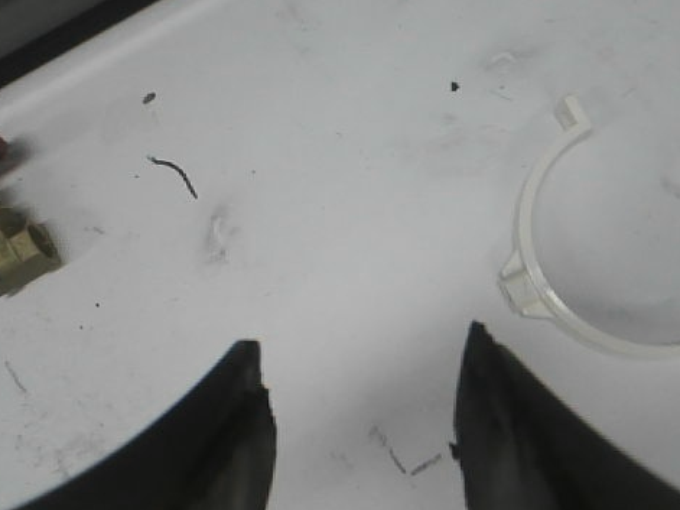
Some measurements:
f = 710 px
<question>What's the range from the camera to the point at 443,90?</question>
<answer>Approximately 0.363 m.</answer>
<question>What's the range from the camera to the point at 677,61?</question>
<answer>Approximately 0.351 m.</answer>
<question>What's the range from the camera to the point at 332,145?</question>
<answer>Approximately 0.365 m.</answer>
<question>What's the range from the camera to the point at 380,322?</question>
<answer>Approximately 0.346 m.</answer>
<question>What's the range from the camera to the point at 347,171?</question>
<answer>Approximately 0.361 m.</answer>
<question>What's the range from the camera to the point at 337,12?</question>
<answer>Approximately 0.376 m.</answer>
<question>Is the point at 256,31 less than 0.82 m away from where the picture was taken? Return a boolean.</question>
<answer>True</answer>
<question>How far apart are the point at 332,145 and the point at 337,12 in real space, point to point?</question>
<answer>Around 0.074 m, point to point.</answer>
